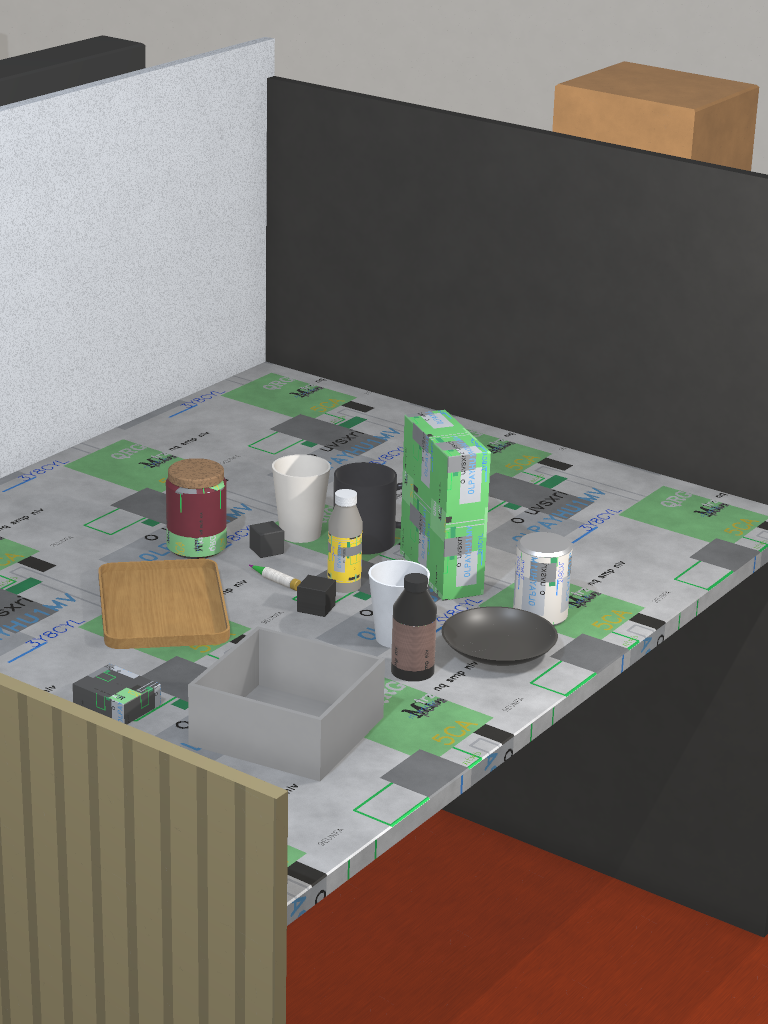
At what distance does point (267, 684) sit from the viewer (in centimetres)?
278.7

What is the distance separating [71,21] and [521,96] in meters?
1.38

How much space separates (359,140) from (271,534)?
2.575 ft

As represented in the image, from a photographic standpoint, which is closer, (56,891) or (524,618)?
(56,891)

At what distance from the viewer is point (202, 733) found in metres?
2.64

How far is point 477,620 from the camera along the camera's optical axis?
9.659 ft

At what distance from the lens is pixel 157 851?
7.902ft

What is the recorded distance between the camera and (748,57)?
597.4 cm

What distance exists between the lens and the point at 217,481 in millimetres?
3092

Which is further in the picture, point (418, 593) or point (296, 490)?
point (296, 490)

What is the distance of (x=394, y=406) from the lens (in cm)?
367.6

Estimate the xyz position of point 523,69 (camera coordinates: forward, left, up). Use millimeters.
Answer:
(6182, -389, 1235)

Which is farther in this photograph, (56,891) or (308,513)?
(308,513)

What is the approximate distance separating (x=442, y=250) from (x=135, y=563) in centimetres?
81.1

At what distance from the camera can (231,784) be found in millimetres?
2304

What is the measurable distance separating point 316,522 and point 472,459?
1.058ft

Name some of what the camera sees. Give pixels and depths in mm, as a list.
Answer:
- marker (277, 577): 3054 mm
- box (117, 693): 2708 mm

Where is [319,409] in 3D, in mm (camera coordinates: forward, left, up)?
(3655, 106, 169)
